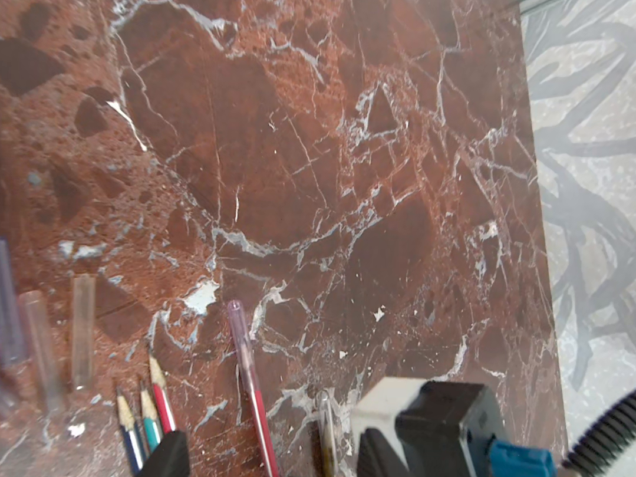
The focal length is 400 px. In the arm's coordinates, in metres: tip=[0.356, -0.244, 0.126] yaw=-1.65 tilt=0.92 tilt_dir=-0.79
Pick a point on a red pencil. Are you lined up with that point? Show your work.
Red pencil: at (155, 367)
Where the gripper would land if lowered vertically: (110, 380)
Error right in the picture ≈ 0.019 m
Error up in the picture ≈ 0.004 m
Picture right, in the arm's axes = (cos(yaw), sin(yaw)) = (cos(-1.65), sin(-1.65)) = (-0.079, -0.997)
Picture up, in the arm's axes = (-sin(yaw), cos(yaw)) = (0.997, -0.079)
Move = error right × picture right + error up × picture up = 0.019 × (-0.079, -0.997) + 0.004 × (0.997, -0.079) = (0.002, -0.019) m
Goal = tip + move = (0.356, -0.244) + (0.002, -0.019) = (0.358, -0.263) m
Length of the move = √(0.002² + (-0.019)²) = 0.019 m
Lined up (within 0.02 m)? 0.019 < 0.02, so yes
